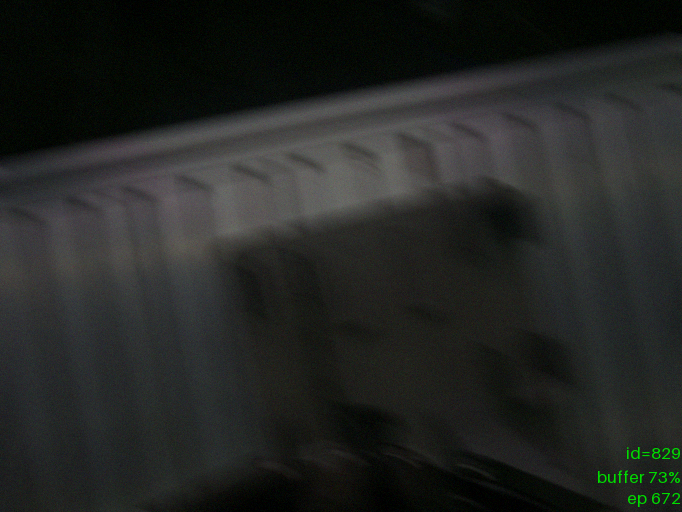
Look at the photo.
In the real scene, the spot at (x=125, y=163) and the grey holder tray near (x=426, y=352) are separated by 25.1cm, point to point.
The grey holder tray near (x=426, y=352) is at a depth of 29.0cm.
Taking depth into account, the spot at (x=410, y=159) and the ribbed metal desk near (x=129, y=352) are 24.1cm apart.
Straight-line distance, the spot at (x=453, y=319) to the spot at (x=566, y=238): 10.3cm.
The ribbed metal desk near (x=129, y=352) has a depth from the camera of 29.4cm.
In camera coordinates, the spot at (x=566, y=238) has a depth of 30.3cm.
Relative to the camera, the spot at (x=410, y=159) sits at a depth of 30.2cm.
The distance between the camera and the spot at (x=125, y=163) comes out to 30.0cm.
